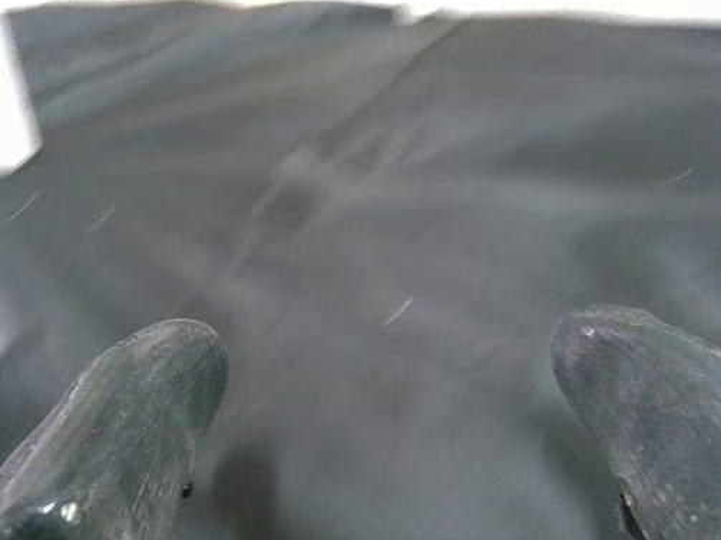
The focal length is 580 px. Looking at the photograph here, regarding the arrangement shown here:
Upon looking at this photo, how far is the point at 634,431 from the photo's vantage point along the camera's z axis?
0.080m

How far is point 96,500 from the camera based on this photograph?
0.060 m

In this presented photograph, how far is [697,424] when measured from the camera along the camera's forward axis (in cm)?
6.8

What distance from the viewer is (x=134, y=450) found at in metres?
0.065

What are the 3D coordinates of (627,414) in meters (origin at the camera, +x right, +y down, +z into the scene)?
(0.037, 0.020, 0.082)

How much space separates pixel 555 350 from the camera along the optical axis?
104 millimetres

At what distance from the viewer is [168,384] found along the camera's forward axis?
0.077m

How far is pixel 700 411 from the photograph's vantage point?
0.068 meters

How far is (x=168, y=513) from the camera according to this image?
7.5cm

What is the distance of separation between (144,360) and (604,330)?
2.62 inches

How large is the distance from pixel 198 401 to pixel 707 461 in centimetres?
6.7

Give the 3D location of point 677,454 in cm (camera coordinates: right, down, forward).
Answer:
(3.9, 2.3, 7.2)

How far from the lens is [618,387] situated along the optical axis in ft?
0.278

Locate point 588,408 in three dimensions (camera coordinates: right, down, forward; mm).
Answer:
(36, 22, 93)
